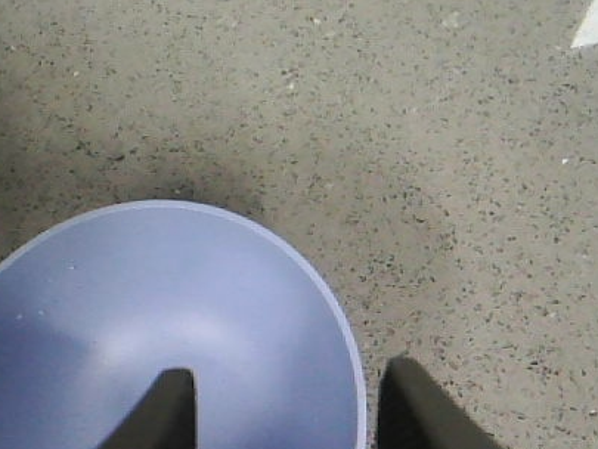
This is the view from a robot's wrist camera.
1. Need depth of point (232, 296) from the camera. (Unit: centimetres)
Depth: 30.0 centimetres.
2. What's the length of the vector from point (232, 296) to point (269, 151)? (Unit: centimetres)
Best guess: 8.9 centimetres.
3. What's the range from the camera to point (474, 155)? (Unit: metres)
About 0.349 metres.
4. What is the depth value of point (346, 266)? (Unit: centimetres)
The depth is 33.2 centimetres.
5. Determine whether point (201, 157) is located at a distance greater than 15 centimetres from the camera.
yes
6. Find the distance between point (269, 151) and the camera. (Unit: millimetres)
About 359 millimetres from the camera.
